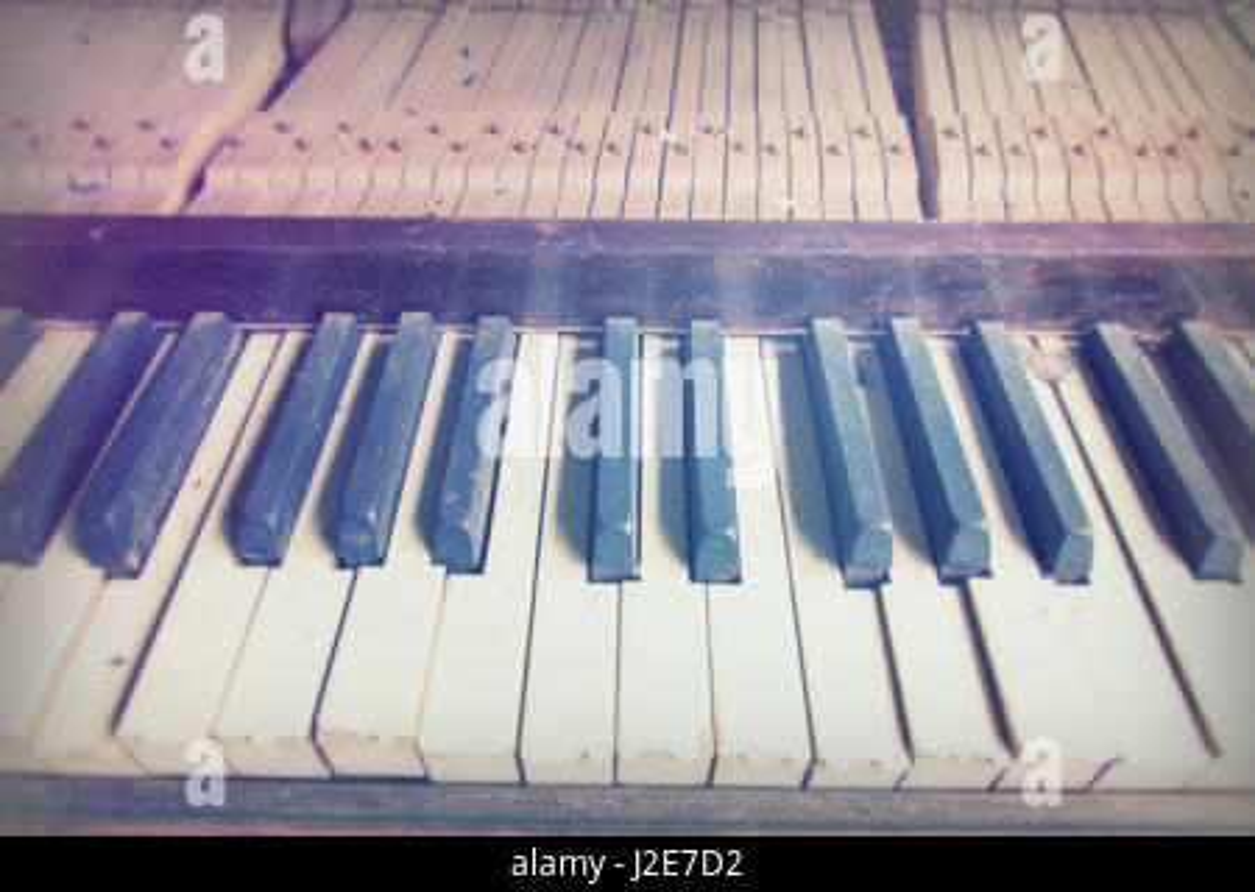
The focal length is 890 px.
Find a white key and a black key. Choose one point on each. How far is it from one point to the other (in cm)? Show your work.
White key: pixel (1119, 628), depth ≈ 22.3 cm
Black key: pixel (846, 458), depth ≈ 24.3 cm
Offset in the image plane ≈ 7.6 cm
Depth offset = 24.3 − 22.3 = 2.0 cm
Total distance = √(offset in the image plane² + depth offset²) = √(7.6² + 2.0²) = 7.9 cm
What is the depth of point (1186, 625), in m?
0.223
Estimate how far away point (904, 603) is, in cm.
22.6
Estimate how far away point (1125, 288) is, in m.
0.278
